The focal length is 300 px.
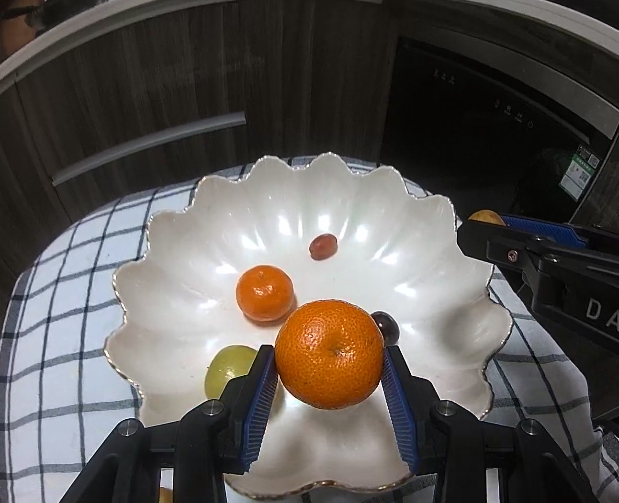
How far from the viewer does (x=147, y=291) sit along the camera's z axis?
207 mm

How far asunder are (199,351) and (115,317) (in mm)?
107

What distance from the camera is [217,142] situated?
0.733m

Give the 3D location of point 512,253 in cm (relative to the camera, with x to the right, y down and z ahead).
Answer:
(8.3, -0.1, 10.0)

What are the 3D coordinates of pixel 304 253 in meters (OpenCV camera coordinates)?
(-0.005, 0.002, 0.281)

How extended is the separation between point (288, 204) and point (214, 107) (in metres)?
0.540

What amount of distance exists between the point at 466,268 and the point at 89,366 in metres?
0.339

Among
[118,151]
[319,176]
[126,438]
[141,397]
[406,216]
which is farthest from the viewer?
[118,151]

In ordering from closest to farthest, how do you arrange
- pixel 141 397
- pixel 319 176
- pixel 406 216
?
pixel 141 397, pixel 406 216, pixel 319 176

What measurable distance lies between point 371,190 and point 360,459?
0.231 metres

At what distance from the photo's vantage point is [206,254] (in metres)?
0.261

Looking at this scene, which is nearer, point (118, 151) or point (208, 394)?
point (208, 394)

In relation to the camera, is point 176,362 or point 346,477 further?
point 176,362

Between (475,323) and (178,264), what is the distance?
0.244m

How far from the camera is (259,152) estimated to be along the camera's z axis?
0.802m

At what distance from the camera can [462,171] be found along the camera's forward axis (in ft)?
1.889

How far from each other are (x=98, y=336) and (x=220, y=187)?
0.188 meters

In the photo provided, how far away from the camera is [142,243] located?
0.301 m

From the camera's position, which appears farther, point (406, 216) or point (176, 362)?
point (406, 216)

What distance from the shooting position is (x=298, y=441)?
0.161 metres

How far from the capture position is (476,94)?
45.7cm

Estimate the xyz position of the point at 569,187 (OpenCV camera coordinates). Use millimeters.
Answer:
(405, -115, 321)

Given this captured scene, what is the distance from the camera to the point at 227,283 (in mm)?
259
